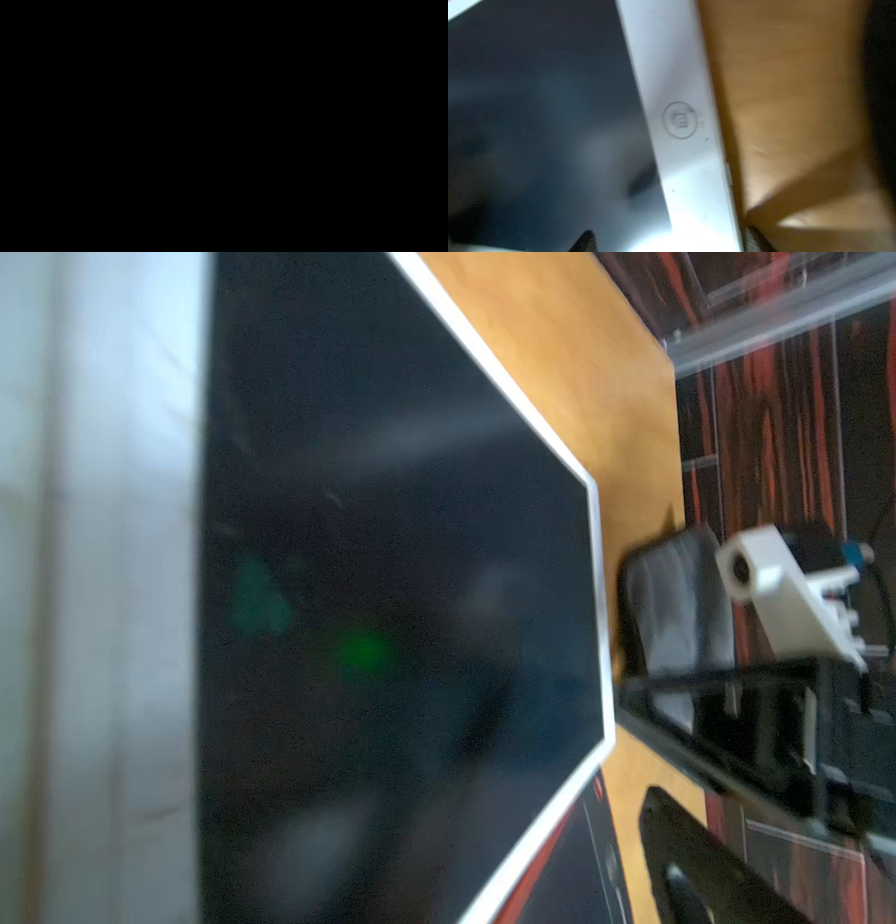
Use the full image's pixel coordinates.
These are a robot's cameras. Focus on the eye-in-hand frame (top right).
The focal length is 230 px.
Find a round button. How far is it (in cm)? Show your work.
Pixel: (680, 119)
Edges: (680, 101), (680, 139)
Size in the image = 139 − 101 = 38 px
Actual size ≈ 1.4 cm
Depth = focal length × actual size / size in the image = 230 × 1.4 / 38 = 8.5 cm
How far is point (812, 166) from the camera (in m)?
0.07
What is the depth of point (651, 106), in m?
0.09
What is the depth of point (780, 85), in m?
0.07
